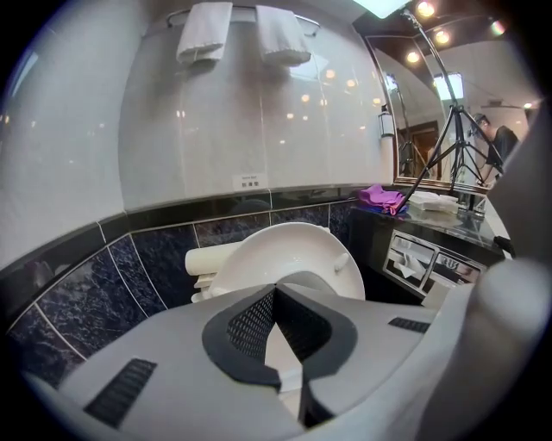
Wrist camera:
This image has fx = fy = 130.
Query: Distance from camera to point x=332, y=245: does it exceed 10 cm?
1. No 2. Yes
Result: 2.
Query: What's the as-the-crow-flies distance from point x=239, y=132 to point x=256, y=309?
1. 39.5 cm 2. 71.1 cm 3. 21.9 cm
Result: 1.
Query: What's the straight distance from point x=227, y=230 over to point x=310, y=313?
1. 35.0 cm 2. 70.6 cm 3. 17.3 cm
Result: 1.
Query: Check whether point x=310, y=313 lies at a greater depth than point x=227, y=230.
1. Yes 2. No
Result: 2.
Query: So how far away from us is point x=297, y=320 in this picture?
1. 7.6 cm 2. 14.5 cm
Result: 1.
